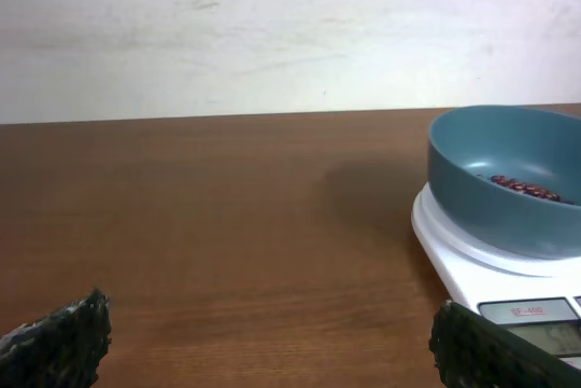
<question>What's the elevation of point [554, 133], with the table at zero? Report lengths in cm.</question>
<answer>8.9</answer>
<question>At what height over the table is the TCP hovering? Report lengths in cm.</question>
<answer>15.1</answer>
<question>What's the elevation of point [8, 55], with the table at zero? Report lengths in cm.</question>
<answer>10.9</answer>
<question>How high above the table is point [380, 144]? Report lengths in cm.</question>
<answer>0.0</answer>
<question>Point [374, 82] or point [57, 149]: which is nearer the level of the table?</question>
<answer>point [57, 149]</answer>
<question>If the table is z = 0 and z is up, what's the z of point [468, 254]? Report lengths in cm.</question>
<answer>2.9</answer>
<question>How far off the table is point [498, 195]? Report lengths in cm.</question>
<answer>9.7</answer>
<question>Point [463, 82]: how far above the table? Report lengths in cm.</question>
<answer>4.4</answer>
